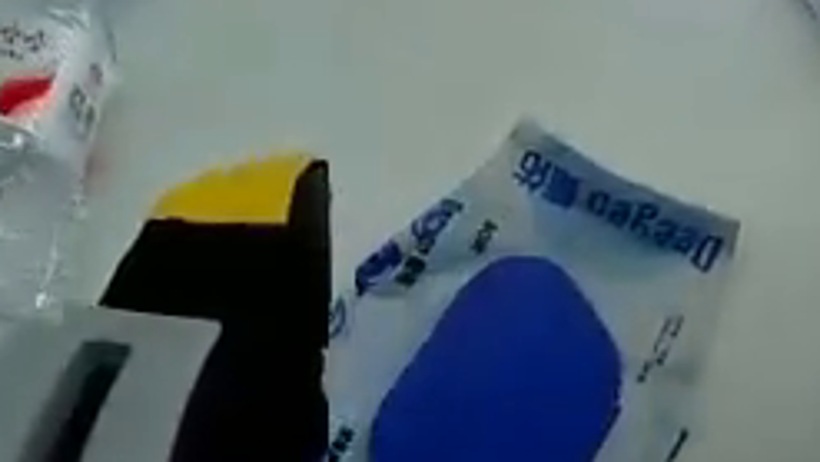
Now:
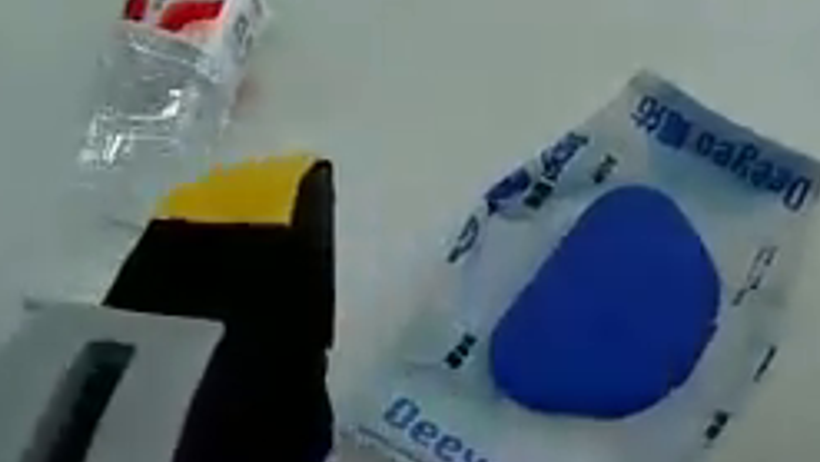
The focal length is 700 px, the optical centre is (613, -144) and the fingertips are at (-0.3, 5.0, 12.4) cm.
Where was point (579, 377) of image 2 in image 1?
out of view
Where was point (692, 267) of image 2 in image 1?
[588, 343]
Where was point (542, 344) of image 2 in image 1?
[426, 436]
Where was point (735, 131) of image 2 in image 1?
[630, 189]
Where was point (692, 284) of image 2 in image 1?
[589, 362]
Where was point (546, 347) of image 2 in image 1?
[430, 439]
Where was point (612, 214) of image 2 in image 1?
[495, 288]
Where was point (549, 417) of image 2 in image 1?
out of view
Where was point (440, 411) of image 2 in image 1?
out of view
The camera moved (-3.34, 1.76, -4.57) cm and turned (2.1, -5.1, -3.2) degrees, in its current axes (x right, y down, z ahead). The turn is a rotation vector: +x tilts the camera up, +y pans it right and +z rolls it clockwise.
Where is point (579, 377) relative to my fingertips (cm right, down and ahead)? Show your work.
Match in image 1: out of view, so can't triangulate
Depth ≈ 20.3 cm
Right of the camera ≈ -1.3 cm
Down from the camera ≈ 18.9 cm
Offset = (right, down, depth) - fingertips = (-1.3, 18.9, 20.3) - (-0.3, 5.0, 12.4) = (-1.0, 13.9, 7.9) cm
Would closing now pinch that exact spot? no
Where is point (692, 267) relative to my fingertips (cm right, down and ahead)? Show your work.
Match in image 1: (588, 343)
Lens distortion: too large to triangulate
Depth ≈ 25.2 cm
Right of the camera ≈ 3.2 cm
Down from the camera ≈ 16.9 cm
Offset = (right, down, depth) - fingertips = (3.2, 16.9, 25.2) - (-0.3, 5.0, 12.4) = (3.5, 11.9, 12.8) cm
Would closing now pinch that exact spot? no
